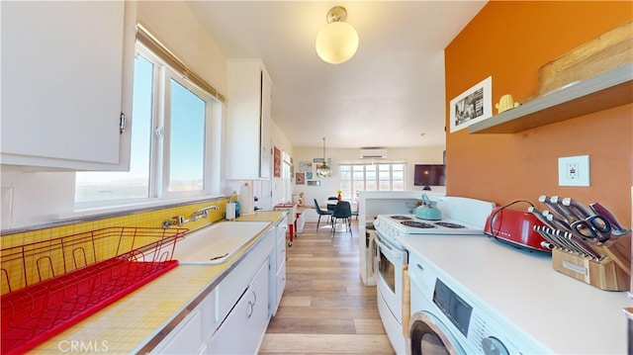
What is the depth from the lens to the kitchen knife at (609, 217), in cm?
67.0
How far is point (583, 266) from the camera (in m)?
0.628
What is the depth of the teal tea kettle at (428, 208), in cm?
167.1
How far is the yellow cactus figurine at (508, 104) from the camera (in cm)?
110.4
